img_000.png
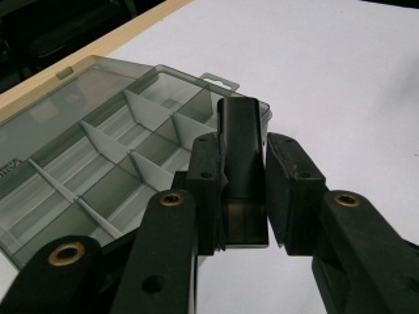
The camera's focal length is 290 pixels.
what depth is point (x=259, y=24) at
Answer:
40cm
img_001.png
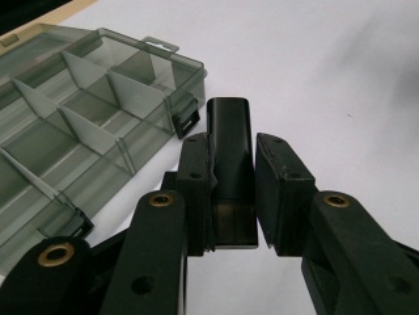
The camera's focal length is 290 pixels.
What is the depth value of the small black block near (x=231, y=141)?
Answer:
10cm
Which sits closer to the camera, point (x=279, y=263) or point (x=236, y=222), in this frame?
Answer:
point (x=236, y=222)
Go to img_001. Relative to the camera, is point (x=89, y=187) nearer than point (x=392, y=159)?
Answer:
yep
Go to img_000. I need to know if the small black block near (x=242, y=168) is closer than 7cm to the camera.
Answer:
nope
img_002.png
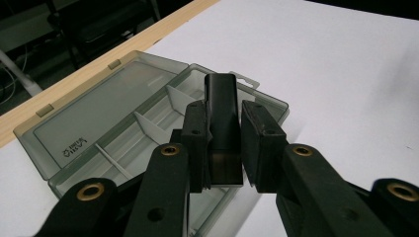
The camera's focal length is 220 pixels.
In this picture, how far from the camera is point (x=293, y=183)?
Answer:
6cm
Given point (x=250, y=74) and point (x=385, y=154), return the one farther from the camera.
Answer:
point (x=250, y=74)
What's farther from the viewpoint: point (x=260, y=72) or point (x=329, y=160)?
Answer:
point (x=260, y=72)
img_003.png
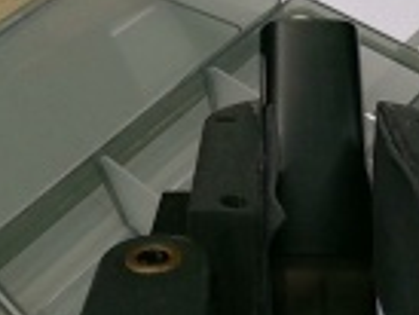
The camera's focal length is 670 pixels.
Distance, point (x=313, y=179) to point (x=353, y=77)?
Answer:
2cm
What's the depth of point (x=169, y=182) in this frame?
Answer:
24cm
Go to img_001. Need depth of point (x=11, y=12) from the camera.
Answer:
93cm
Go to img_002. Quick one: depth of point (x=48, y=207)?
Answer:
21cm
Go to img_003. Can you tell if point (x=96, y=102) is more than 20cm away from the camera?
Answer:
yep
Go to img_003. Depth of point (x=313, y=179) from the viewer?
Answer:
10cm
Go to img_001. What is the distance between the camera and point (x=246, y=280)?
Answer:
17cm
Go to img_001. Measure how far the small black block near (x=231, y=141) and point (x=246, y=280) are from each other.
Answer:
10cm
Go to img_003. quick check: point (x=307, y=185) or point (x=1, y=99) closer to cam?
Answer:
point (x=307, y=185)
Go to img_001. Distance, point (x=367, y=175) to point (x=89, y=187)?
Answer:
19cm
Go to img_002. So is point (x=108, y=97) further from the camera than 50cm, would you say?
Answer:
nope
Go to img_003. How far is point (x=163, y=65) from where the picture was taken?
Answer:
28cm
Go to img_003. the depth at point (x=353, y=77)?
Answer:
10cm
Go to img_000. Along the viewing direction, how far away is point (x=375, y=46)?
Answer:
34cm
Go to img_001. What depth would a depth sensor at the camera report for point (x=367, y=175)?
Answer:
21cm
